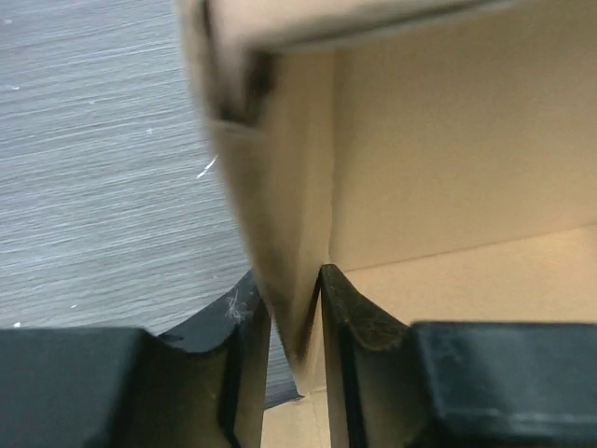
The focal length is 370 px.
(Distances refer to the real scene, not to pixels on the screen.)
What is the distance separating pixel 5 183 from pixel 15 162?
0.055 ft

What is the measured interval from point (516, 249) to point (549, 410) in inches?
8.59

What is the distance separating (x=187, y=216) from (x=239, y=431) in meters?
0.190

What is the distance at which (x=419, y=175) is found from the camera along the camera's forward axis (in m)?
0.161

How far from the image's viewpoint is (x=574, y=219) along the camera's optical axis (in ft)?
0.690

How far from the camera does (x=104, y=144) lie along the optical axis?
269mm

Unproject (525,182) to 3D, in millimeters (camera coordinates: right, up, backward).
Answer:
(109, 21, -174)

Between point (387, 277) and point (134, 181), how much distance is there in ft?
0.607

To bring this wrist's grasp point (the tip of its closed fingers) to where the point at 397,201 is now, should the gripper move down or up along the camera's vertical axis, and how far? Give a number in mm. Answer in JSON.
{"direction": "up", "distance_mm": 29}

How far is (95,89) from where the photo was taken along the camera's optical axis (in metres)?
0.284

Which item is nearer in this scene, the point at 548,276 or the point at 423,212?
the point at 423,212

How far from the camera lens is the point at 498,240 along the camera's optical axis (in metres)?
0.217

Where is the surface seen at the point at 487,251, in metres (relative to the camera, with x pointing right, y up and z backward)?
(0.114, -0.016, -0.219)

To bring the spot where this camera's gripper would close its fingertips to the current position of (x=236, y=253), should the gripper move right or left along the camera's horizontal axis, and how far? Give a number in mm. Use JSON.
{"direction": "left", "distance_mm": 39}

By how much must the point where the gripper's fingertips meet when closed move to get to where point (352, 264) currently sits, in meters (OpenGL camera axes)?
(0.033, -0.006, -0.066)

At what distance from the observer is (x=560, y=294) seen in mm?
211

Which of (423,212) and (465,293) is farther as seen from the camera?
(465,293)

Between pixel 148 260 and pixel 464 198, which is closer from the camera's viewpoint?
pixel 464 198

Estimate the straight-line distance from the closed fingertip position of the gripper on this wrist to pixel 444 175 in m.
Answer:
0.079

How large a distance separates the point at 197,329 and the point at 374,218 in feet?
0.395

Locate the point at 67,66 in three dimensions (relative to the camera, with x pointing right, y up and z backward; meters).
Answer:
(-0.187, 0.128, -0.291)

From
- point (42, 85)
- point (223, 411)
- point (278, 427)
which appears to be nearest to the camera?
point (223, 411)

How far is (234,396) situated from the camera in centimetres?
6.8

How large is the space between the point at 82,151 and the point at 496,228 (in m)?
0.284

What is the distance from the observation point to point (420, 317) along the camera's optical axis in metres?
0.213

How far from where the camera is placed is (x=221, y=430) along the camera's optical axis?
0.069 meters

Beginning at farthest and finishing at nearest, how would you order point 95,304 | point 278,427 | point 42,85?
point 42,85
point 95,304
point 278,427
